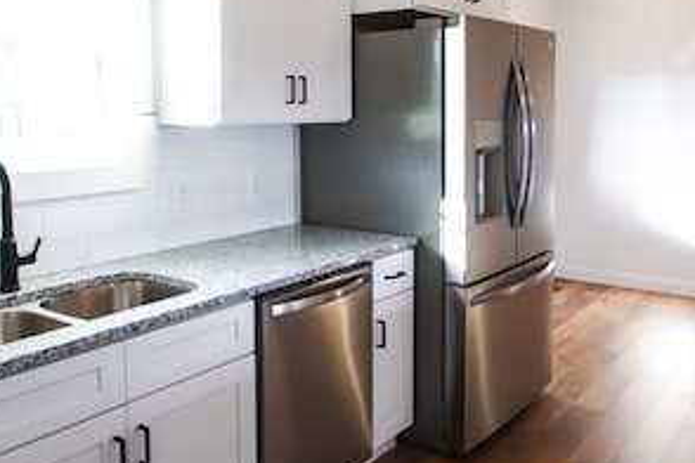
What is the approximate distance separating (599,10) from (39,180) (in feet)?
14.0

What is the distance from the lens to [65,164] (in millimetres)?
2417

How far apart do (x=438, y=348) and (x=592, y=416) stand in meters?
0.92

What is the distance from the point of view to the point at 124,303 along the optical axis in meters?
2.36

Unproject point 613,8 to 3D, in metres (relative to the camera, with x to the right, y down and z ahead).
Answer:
(1.99, -1.67, 5.01)

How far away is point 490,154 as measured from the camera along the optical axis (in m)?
2.84

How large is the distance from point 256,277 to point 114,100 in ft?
2.68

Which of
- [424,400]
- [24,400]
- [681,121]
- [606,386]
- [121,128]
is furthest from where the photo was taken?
[681,121]

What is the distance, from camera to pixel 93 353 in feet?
5.70

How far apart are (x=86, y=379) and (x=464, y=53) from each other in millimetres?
1705

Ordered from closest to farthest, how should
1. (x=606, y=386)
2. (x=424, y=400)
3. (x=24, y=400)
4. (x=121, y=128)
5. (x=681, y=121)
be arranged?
(x=24, y=400), (x=121, y=128), (x=424, y=400), (x=606, y=386), (x=681, y=121)

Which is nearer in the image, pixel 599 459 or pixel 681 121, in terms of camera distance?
pixel 599 459

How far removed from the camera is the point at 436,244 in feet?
9.20

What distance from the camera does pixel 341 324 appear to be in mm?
2428

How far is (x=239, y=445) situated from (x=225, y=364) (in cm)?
26

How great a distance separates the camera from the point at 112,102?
2450 millimetres

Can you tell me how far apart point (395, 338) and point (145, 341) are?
1201mm

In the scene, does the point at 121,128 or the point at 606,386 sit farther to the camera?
the point at 606,386

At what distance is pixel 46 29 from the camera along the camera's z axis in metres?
2.34

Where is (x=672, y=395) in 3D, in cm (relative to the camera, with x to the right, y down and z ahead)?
(160, 80, 344)

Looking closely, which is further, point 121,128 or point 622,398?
point 622,398

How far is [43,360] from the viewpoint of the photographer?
163 cm

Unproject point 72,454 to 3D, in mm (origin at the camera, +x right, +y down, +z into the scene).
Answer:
(-628, 508, 1737)
